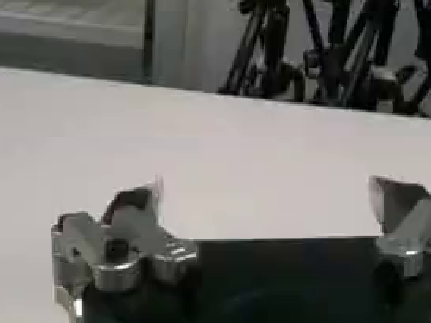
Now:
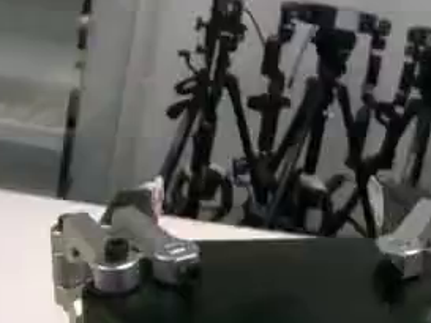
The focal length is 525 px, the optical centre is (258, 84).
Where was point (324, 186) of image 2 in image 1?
[395, 77]
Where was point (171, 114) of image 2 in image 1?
[242, 9]
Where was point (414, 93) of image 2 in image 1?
out of view
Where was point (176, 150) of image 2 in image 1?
[247, 45]
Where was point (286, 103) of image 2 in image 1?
out of view
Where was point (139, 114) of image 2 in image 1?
[205, 13]
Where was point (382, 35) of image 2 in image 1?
out of view
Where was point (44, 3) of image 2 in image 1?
out of view
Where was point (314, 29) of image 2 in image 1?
out of view
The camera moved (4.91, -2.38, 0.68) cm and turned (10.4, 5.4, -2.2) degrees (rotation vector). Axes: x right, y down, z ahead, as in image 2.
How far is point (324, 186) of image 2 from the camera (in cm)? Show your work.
In image 1: (395, 77)
Lens distortion: small
With the camera's turn undone = (395, 77) rotated by (-10.4, -5.4, 2.2) degrees = (343, 177)
Shift in x = 343 - 324 = 19 px
Pixels from centre = 343 - 258 = 85 px
Depth = (focal length * move right - pixels from centre * move ahead) / shift = (525 * 4.91 - 85 * 0.68) / 19 = (2577.75 - 57.8) / 19 = 2519.95 / 19 = 132.6 cm
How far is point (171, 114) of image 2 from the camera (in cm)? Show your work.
In image 1: (242, 9)
Lens distortion: small
With the camera's turn undone = (242, 9) rotated by (-10.4, -5.4, 2.2) degrees = (194, 103)
Shift in x = 194 - 171 = 23 px
Pixels from centre = 194 - 258 = -64 px
Depth = (focal length * move right - pixels from centre * move ahead) / shift = (525 * 4.91 - (-64) * 0.68) / 23 = (2577.75 - (-43.52)) / 23 = 2621.27 / 23 = 114.0 cm
